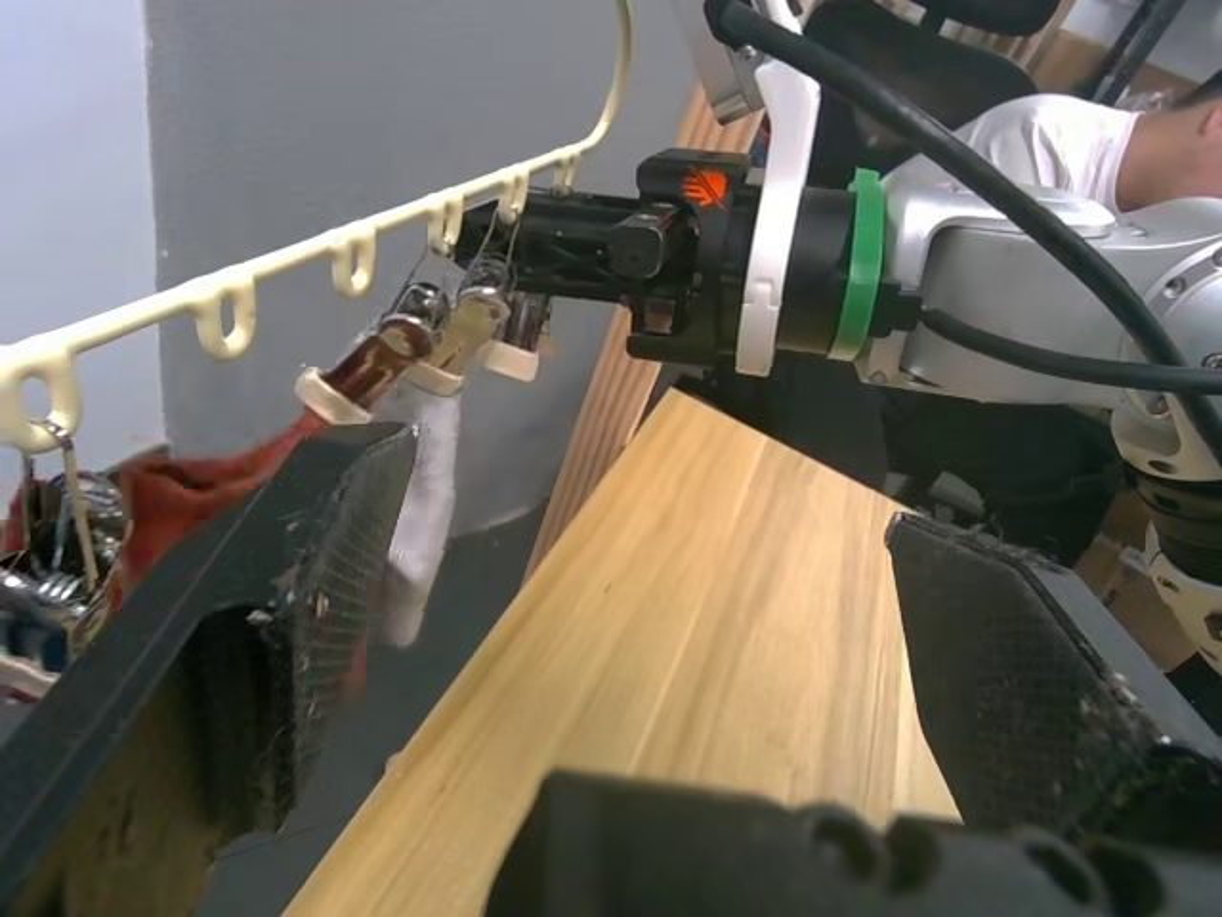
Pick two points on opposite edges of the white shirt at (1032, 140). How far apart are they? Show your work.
Physical span ≈ 18.1 cm
Opposite edges: (967, 124), (1119, 162)
Span in pixels = sqrt((1119 - 967)^2 + (162 - 124)^2) = 157 px
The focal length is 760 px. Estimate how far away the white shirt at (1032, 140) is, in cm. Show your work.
Distance = focal length * physical span / span in pixels = 760 * 18.1 / 157 = 87.6 cm
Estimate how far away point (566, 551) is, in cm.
53.0
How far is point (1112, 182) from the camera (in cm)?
89.9
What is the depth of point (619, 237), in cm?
19.7
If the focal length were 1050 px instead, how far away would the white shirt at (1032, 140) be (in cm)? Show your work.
Distance = focal length * physical span / span in pixels = 1050 * 18.1 / 157 = 121.1 cm
